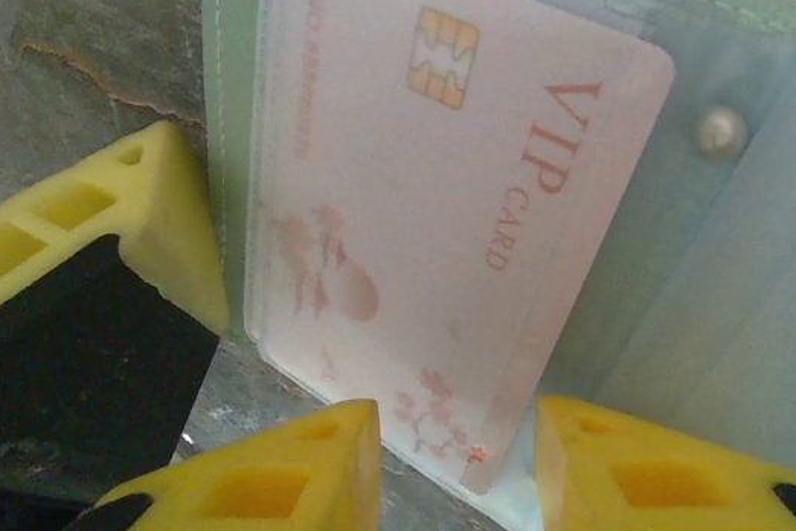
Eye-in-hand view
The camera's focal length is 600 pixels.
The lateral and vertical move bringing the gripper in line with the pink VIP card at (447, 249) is one millimetre to the left and twenty-four millimetres up.
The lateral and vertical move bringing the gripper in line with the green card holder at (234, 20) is thirty-eight millimetres to the left and fifty-five millimetres up.
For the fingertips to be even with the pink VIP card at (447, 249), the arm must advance thirteen millimetres.
